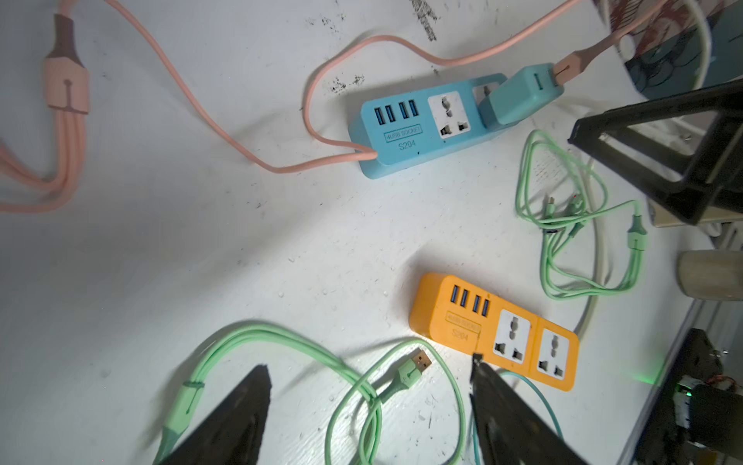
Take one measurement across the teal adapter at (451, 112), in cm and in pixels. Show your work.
Real size ≈ 15.2 cm
Endpoints: (360, 144), (553, 78)
Size in the image = sqrt((553 - 360)^2 + (144 - 78)^2) = 204 px
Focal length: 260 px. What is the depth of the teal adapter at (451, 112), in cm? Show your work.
Depth = focal length * real size / size in the image = 260 * 15.2 / 204 = 19.4 cm
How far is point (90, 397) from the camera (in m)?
0.147
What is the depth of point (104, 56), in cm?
16.7
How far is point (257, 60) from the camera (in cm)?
20.0
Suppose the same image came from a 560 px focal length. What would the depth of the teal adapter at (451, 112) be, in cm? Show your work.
Depth = focal length * real size / size in the image = 560 * 15.2 / 204 = 41.7 cm
